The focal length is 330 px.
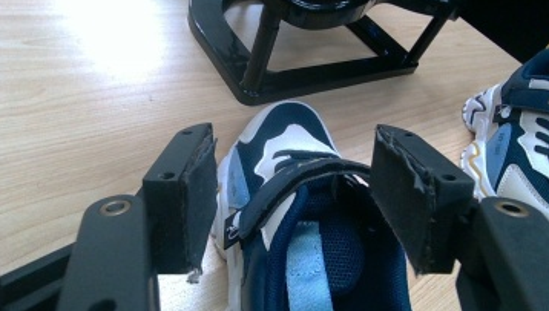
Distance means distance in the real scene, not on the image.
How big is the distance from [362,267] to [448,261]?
8.9cm

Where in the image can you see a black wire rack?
(309, 40)

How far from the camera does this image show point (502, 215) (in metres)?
0.068

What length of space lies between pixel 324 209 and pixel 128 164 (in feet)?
0.472

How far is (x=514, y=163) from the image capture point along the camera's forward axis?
29.8 cm

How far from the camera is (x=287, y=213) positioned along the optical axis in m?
0.140

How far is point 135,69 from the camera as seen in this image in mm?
294

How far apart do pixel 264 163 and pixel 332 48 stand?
0.887 ft

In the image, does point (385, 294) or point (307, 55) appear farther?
point (307, 55)

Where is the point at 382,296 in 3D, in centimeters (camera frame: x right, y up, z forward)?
(4.9, -6.4, 15.1)

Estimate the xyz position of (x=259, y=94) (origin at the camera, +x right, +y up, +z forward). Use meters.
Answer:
(-0.013, 0.056, 0.304)

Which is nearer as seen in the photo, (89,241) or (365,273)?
(89,241)

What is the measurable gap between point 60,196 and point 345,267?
17.6 centimetres

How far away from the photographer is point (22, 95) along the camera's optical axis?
242mm

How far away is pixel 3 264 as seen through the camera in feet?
0.570

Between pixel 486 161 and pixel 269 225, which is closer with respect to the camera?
pixel 269 225

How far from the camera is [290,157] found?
20.0cm

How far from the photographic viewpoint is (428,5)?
32.2 centimetres
